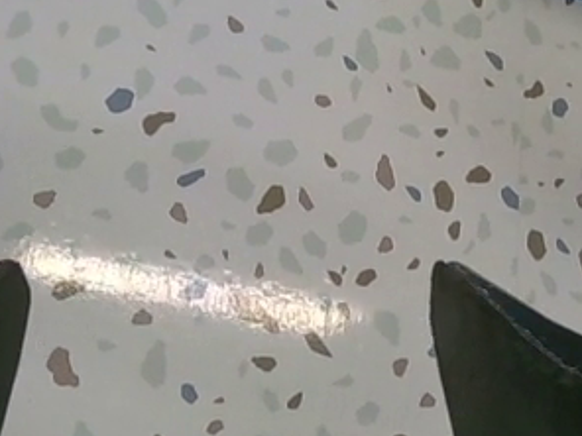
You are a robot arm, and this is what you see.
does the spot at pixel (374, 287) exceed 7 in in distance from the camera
Yes.
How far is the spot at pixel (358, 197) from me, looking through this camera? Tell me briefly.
I'd estimate 17.1 in.
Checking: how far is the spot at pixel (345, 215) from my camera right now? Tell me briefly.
The spot at pixel (345, 215) sits about 16.8 in away.
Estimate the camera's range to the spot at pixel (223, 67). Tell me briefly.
Looks like 16.3 in.
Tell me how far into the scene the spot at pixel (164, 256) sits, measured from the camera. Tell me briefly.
It's roughly 15.0 in from the lens.
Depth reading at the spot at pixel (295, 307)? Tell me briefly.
It's about 16.0 in away.
